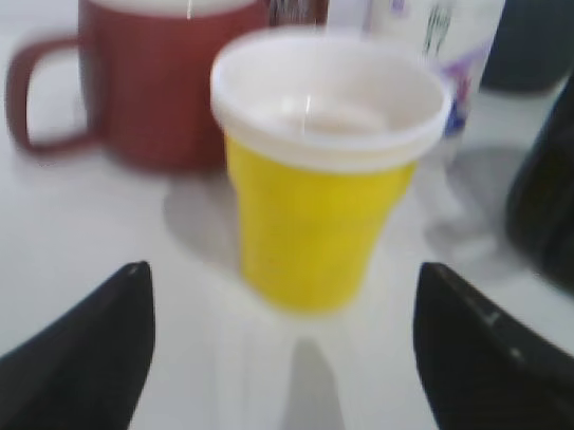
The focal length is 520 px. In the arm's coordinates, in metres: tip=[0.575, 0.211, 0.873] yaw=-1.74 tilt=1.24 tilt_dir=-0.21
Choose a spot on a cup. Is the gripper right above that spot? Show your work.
Cup: at (318, 210)
Where the gripper would land: (255, 407)
Error right in the picture ≈ 0.011 m
Error up in the picture ≈ 0.031 m
Picture right, in the arm's axes = (cos(yaw), sin(yaw)) = (cos(-1.74), sin(-1.74)) = (-0.168, -0.986)
Picture up, in the arm's axes = (-sin(yaw), cos(yaw)) = (0.986, -0.168)
Move = error right × picture right + error up × picture up = 0.011 × (-0.168, -0.986) + 0.031 × (0.986, -0.168) = (0.029, -0.016) m
Target = tip + move = (0.575, 0.211) + (0.029, -0.016) = (0.604, 0.195) m
Length of the move = √(0.029² + (-0.016)²) = 0.033 m
Lined up (within 0.02 m)? 0.033 ≥ 0.02, so no
